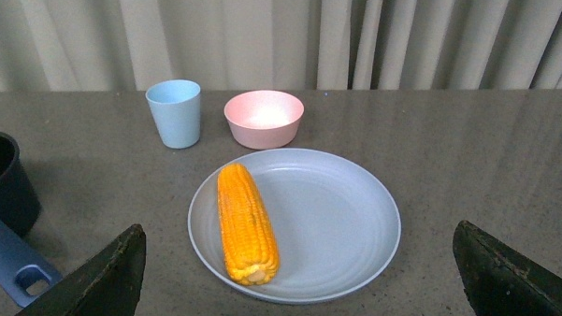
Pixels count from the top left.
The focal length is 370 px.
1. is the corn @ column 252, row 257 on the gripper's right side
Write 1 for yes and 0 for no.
0
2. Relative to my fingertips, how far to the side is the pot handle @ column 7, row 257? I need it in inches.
My estimate is 7.9 in left.
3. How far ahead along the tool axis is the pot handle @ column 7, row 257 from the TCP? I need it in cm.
About 12.0 cm, forward only.
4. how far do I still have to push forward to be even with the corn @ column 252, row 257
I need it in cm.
About 16.2 cm, forward only.
